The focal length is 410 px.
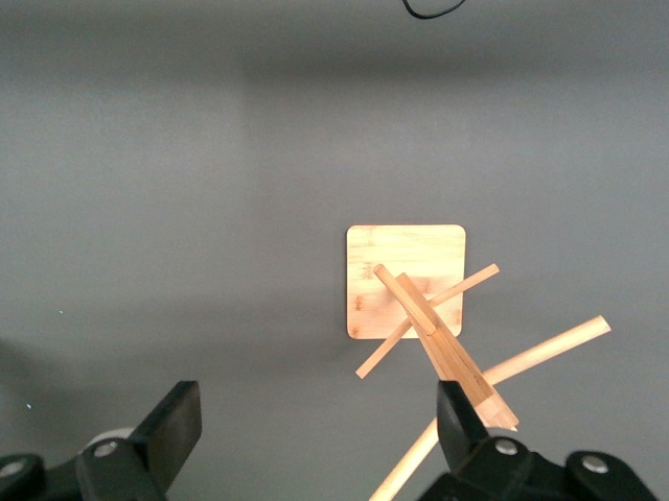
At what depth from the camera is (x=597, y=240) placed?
0.563 meters

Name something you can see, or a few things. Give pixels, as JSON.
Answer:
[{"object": "rack", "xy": [408, 282]}]

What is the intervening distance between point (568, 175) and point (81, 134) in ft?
2.166

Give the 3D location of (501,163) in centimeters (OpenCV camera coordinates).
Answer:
(22.1, -12.0, 54.5)

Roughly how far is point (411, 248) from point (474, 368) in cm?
29.7

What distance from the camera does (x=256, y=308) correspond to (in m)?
0.575

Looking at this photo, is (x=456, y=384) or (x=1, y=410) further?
(x=1, y=410)

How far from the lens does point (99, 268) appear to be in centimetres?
56.5

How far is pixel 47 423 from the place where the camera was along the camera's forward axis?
0.600 meters

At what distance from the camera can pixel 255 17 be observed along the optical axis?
51.5cm

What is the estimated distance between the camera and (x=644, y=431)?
1.996 ft

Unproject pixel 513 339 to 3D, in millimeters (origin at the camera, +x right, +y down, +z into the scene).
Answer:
(256, 128, 585)

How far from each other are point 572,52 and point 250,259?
508 millimetres

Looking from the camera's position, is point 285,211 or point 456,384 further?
point 285,211

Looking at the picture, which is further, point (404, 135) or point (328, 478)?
point (328, 478)

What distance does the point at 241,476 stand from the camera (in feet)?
2.021

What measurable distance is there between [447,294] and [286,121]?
12.04 inches

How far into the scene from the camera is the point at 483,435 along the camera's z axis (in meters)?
0.114
